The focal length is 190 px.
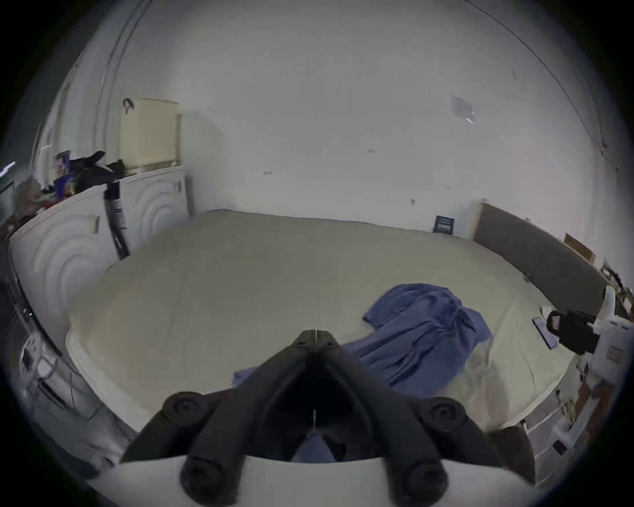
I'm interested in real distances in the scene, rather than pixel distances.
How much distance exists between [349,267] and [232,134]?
3.740ft

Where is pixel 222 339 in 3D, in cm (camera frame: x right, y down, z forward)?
(-19.9, 18.0, 33.6)

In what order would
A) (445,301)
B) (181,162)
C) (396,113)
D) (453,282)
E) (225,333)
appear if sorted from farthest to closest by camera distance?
1. (181,162)
2. (396,113)
3. (453,282)
4. (445,301)
5. (225,333)

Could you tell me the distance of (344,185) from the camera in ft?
3.703

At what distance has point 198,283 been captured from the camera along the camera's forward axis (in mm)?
481

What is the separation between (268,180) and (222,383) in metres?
1.146

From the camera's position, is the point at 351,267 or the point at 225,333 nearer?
the point at 225,333

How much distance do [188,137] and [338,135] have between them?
3.571ft

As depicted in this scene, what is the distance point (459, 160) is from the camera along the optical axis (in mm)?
963

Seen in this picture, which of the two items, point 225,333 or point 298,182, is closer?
point 225,333

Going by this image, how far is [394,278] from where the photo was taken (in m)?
0.598

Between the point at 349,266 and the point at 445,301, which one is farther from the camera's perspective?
the point at 349,266

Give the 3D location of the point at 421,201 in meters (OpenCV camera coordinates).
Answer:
(0.717, -0.365, 1.134)

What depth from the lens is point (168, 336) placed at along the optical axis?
306 millimetres

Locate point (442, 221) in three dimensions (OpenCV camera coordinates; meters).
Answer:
(0.928, -0.245, 1.178)

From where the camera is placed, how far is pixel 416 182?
107.8 centimetres

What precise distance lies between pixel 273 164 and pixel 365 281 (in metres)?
0.945

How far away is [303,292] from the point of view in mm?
502

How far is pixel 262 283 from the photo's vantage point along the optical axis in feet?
1.705

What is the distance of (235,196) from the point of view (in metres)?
1.193

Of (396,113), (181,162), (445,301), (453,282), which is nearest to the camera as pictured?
(445,301)

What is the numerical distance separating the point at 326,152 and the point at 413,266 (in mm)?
830

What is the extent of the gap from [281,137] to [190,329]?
1124mm
